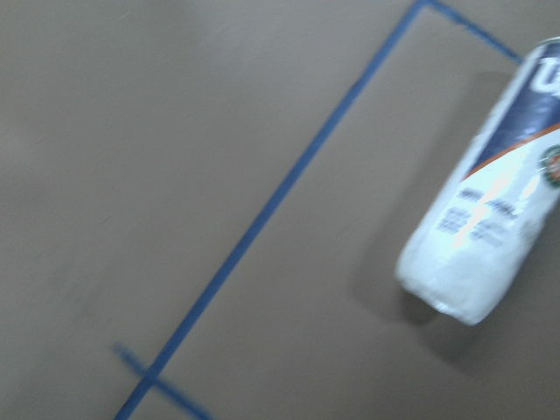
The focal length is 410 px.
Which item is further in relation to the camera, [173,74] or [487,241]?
[173,74]

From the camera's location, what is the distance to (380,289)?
34.0cm

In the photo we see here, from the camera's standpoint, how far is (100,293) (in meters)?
0.34

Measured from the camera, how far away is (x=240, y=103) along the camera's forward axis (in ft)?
1.18

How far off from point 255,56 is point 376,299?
9.33 inches

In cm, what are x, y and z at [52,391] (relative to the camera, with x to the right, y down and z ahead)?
(-18.7, 14.7, 33.2)

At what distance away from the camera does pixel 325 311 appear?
33.9 centimetres

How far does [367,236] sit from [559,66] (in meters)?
0.18

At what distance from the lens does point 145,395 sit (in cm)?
33.2

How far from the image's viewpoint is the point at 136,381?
1.092ft

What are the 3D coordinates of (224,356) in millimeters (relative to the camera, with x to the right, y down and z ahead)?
(-46, 119, 335)

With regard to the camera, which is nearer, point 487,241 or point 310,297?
point 487,241

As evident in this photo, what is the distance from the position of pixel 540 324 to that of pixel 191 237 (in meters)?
0.30

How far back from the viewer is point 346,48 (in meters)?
0.36

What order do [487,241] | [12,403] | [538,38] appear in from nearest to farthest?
[487,241], [12,403], [538,38]

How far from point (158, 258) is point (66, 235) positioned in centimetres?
8.2

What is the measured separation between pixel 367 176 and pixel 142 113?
0.20m

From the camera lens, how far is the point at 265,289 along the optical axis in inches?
13.43

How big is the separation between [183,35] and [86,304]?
0.821ft

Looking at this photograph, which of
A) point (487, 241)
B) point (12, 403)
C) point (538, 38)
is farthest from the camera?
point (538, 38)

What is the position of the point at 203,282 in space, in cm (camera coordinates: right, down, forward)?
(-6.5, 5.9, 34.2)

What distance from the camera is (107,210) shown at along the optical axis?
0.35 m
